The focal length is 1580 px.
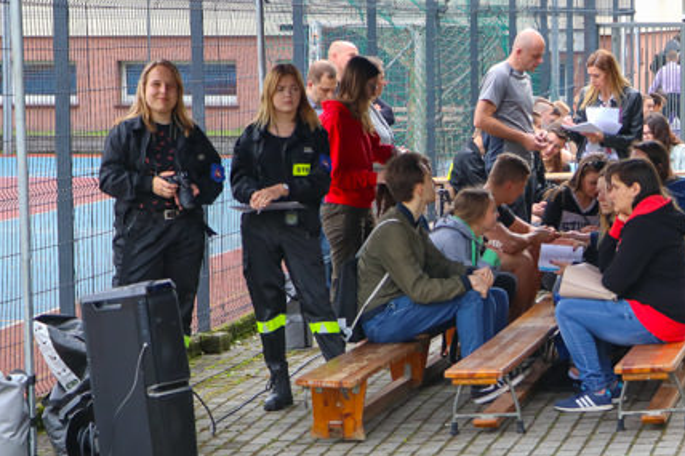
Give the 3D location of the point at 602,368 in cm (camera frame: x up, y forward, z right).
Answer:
(-75, 831, 138)

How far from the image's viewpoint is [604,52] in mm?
12137

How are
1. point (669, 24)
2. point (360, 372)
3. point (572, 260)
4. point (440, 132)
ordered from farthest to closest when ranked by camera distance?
point (669, 24) > point (440, 132) > point (572, 260) > point (360, 372)

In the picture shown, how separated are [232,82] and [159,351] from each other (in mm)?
4280

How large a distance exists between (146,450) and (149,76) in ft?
7.23

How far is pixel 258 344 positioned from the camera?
1099 centimetres

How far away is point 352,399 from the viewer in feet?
26.4

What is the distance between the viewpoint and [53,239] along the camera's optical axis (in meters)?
9.11

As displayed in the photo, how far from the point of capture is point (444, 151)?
15.7 meters

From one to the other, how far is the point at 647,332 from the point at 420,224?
1386 mm

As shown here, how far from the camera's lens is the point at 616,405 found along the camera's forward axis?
27.3 ft

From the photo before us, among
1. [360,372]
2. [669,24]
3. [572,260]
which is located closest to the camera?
[360,372]

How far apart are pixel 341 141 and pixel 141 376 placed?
9.46ft

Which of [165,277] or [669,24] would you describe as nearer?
[165,277]

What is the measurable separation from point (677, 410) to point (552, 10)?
1113 centimetres

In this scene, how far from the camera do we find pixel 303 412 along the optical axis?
877 centimetres

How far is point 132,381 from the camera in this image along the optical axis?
280 inches

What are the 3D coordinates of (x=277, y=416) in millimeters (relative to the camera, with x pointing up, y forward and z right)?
(-1030, 8687, -352)

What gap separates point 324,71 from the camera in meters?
10.3

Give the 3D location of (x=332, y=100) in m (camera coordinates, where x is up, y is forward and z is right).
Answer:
(0.77, 9.52, -0.06)

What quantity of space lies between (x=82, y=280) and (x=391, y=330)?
194 centimetres

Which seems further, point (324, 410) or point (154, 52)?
point (154, 52)

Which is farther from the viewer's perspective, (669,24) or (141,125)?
(669,24)
